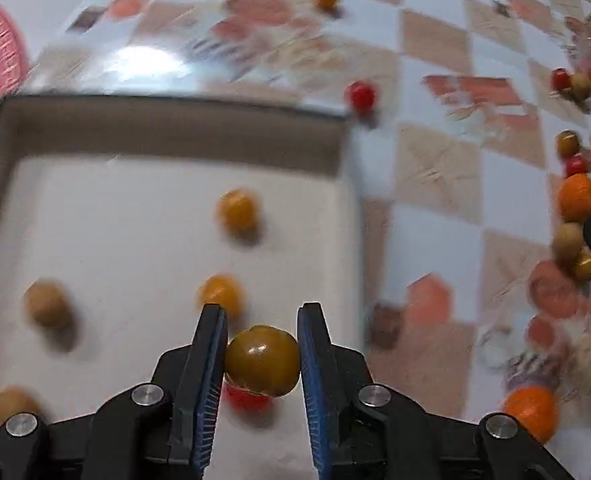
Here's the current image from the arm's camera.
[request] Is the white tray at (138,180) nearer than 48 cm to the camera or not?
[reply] yes
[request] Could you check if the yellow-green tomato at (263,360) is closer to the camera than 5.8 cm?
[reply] no
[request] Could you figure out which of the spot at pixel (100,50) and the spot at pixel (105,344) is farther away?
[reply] the spot at pixel (100,50)
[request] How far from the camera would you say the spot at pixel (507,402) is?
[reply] 20.2 cm
